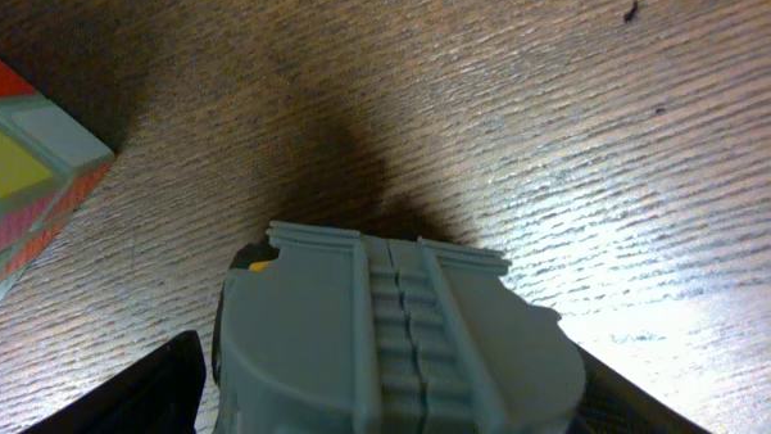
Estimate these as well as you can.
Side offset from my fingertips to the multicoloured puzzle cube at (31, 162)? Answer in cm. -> Left by 5.9 centimetres.
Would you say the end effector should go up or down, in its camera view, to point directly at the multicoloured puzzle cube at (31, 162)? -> Up.
